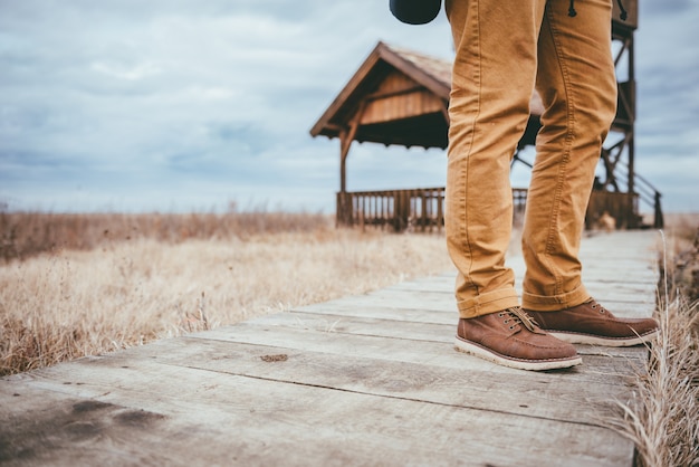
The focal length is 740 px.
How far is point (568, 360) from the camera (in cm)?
139.1
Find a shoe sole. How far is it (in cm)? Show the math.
Location: (515, 361)
Edges: (455, 348), (582, 362)
Size in pixels = sqrt((582 - 455)^2 + (362 - 348)^2) = 128 px
Physical size: about 24.9 cm
Depth = focal length * physical size / size in pixels = 740 * 24.9 / 128 = 144.0 cm
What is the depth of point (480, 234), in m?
1.493
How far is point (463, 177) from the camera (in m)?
1.497
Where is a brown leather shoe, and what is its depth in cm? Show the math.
Location: (595, 326)
Edges: (529, 315), (657, 333)
Size in pixels = sqrt((657 - 529)^2 + (333 - 315)^2) = 129 px
Physical size: about 28.1 cm
Depth = focal length * physical size / size in pixels = 740 * 28.1 / 129 = 161.2 cm
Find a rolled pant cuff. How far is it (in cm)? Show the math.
Location: (554, 301)
Edges: (522, 304), (589, 296)
Size in pixels = sqrt((589 - 522)^2 + (304 - 296)^2) = 67 px
Physical size: about 15.1 cm
Depth = focal length * physical size / size in pixels = 740 * 15.1 / 67 = 166.8 cm
